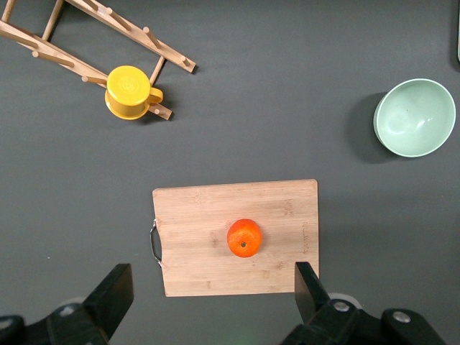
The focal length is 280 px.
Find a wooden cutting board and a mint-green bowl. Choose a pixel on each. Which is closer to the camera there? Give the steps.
Wooden cutting board: at (194, 215), depth ≈ 57.4 cm
Mint-green bowl: at (414, 116), depth ≈ 52.1 cm
Depths: 52.1 < 57.4
Closer: mint-green bowl
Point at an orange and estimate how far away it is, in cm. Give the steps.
Pixel: (245, 233)
Opposite edges: (244, 218), (244, 256)
Apparent size = 256 - 218 = 38 px
Real size ≈ 7.3 cm
Distance = focal length × real size / apparent size = 280 × 7.3 / 38 = 53.8 cm
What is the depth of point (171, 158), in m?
0.568
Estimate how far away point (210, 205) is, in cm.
56.8
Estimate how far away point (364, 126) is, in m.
0.541
